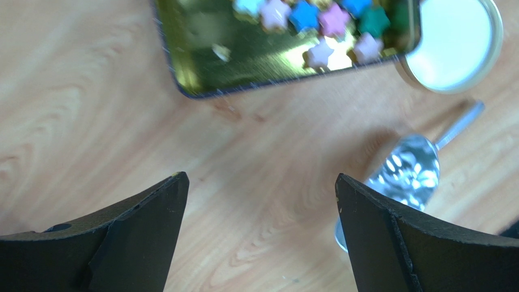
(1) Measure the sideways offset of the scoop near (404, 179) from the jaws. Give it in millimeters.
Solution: 111 to the right
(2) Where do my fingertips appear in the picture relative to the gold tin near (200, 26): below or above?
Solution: below
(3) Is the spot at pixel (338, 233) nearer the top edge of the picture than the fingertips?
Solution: no
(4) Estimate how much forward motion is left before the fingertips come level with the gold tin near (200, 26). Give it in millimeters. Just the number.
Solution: 127
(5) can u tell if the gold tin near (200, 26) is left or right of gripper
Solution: left
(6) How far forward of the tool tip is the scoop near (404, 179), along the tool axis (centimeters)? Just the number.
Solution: 3.2
